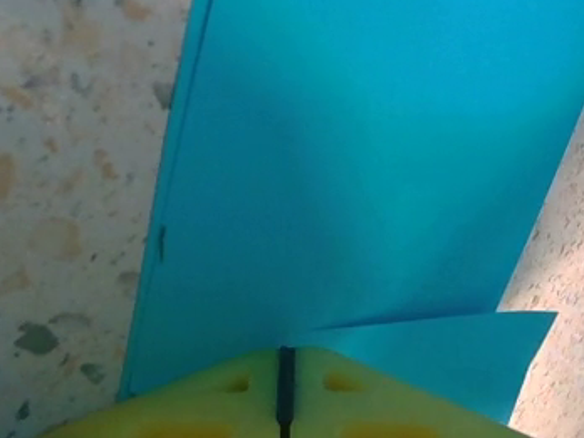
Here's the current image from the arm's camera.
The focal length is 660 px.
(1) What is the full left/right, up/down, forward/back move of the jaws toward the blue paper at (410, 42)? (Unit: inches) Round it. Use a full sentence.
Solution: The hand-frame displacement from the fingertips to the blue paper at (410, 42) is 1 inch right, 2 inches up and 1 inch forward.
